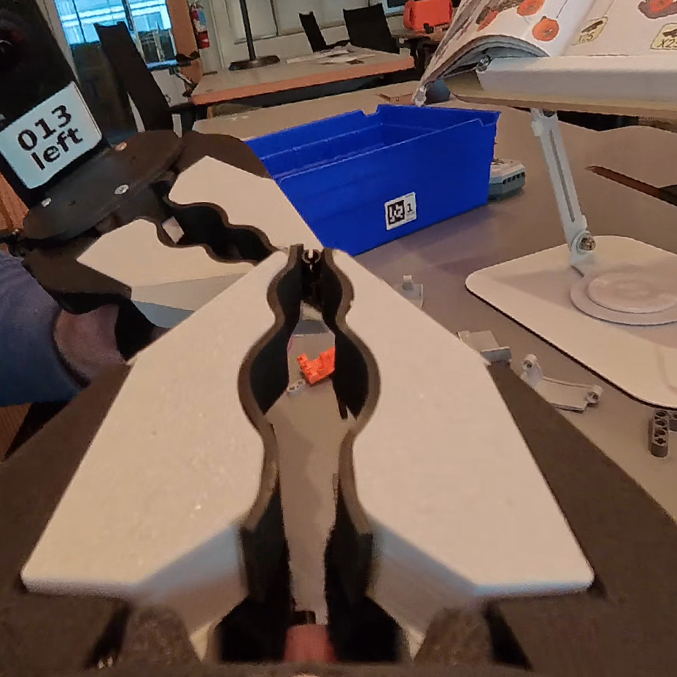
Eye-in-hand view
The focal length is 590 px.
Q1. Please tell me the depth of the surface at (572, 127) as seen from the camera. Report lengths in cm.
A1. 94.0 cm.

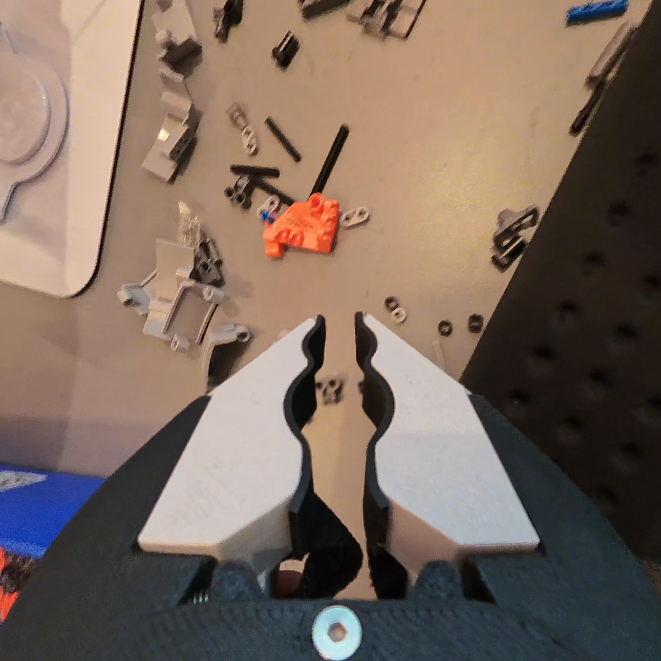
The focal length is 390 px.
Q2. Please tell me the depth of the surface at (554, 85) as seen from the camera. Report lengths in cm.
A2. 19.4 cm.

